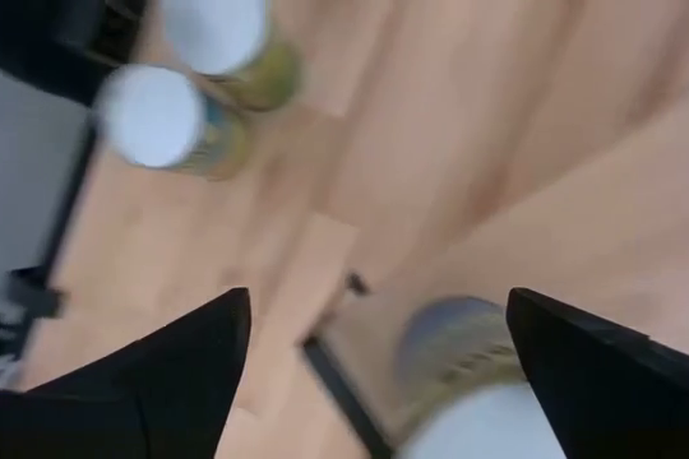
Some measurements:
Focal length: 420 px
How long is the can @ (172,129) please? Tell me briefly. 10.8 cm, roughly.
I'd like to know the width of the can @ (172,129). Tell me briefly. Probably around 6.0 cm.
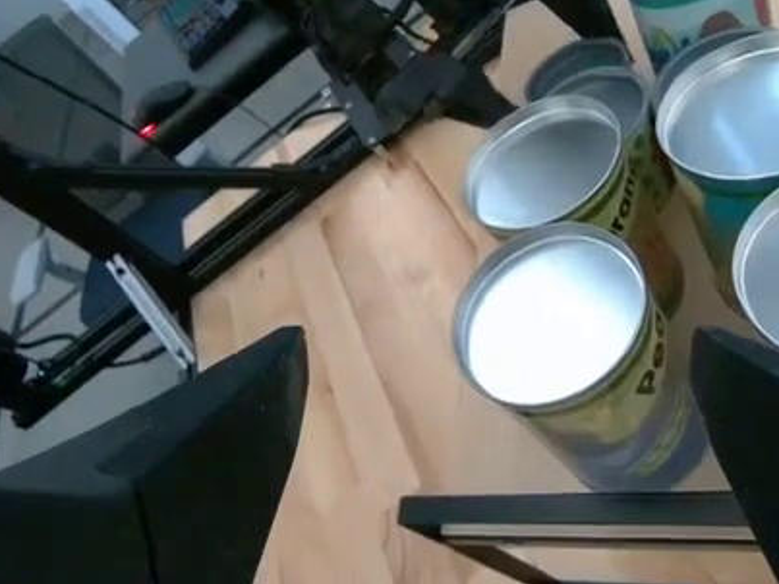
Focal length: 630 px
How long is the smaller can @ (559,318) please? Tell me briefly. 9.8 cm, roughly.
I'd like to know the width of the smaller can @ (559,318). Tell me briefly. Probably around 5.8 cm.
